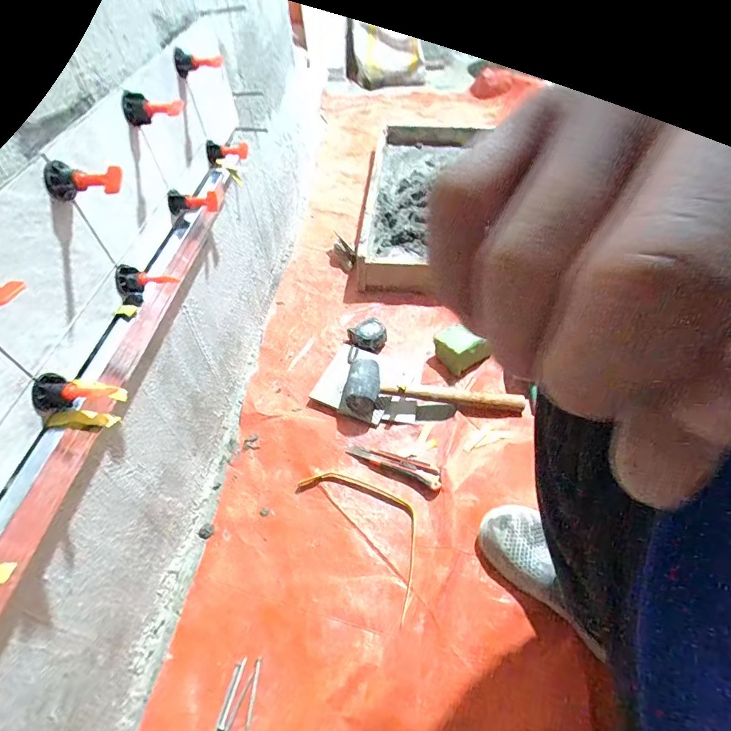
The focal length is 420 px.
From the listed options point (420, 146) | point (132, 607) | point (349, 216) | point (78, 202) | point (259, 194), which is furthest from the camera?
point (420, 146)

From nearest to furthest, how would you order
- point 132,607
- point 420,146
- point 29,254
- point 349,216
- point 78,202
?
point 29,254
point 78,202
point 132,607
point 349,216
point 420,146

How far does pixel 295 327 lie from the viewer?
3.071 feet

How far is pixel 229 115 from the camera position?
0.720 meters

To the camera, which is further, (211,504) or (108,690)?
(211,504)

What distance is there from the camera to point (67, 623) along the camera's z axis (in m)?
0.431

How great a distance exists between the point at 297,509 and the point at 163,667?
26.1 cm

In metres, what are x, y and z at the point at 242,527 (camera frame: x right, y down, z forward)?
(-0.196, 0.257, 0.668)

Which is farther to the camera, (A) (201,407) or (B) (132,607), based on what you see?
(A) (201,407)

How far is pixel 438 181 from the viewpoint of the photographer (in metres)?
1.187

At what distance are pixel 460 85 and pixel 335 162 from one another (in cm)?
68.5

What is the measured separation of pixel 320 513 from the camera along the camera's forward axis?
2.212 feet

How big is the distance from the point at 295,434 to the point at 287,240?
22.35 inches

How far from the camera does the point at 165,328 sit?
0.569 meters

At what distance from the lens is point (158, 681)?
0.546 meters

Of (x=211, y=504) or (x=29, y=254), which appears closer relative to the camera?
(x=29, y=254)

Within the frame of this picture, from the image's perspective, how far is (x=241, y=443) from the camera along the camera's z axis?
76.7 centimetres

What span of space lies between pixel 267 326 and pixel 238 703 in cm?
66.8

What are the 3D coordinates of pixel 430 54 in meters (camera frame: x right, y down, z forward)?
(0.256, -1.231, 1.657)

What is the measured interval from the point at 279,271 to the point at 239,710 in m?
0.840

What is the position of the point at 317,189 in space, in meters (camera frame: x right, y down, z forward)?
(-0.146, -0.533, 1.271)

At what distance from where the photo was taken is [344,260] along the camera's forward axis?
3.515 feet

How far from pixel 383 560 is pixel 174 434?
36.4 cm
